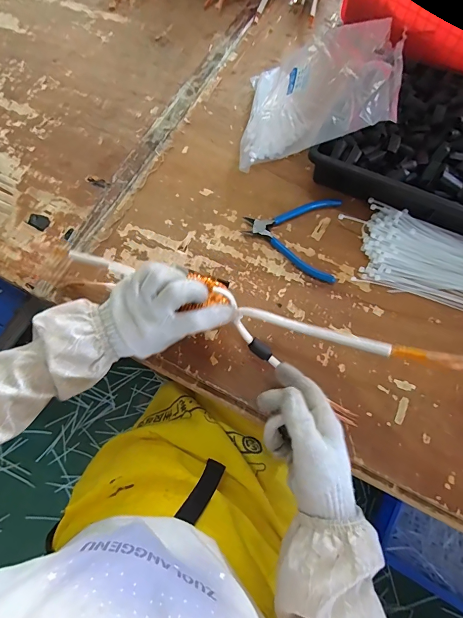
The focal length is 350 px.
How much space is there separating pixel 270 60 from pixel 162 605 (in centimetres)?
77.6

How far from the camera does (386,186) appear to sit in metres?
0.48

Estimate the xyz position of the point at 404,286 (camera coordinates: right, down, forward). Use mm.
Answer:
(231, -29, 470)

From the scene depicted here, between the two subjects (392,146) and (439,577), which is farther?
(439,577)

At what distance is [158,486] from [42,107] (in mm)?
639

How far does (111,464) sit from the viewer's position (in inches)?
19.10

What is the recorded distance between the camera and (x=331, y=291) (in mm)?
475

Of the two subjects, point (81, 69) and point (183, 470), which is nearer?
point (183, 470)

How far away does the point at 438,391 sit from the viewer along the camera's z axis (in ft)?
1.39

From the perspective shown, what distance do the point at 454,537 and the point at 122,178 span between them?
1.18 m

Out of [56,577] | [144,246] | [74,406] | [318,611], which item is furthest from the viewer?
[74,406]

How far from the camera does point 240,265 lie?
0.49 metres

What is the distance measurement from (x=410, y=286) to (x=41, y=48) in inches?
30.78

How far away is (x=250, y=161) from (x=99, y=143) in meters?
0.25

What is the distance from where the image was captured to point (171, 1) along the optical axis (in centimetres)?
70.2

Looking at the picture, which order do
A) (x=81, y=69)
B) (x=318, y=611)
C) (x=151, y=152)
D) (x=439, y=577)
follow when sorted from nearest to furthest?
(x=318, y=611), (x=151, y=152), (x=81, y=69), (x=439, y=577)

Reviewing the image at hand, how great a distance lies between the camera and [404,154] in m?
0.50

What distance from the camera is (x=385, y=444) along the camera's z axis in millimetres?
408

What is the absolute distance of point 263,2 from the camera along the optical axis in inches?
26.89

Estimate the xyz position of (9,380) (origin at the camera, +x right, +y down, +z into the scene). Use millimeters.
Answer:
(-222, 71, 353)

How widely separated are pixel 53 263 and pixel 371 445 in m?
0.47

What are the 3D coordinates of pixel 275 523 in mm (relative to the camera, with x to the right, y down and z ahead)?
(52, 255, 421)

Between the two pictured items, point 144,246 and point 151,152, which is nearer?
point 144,246
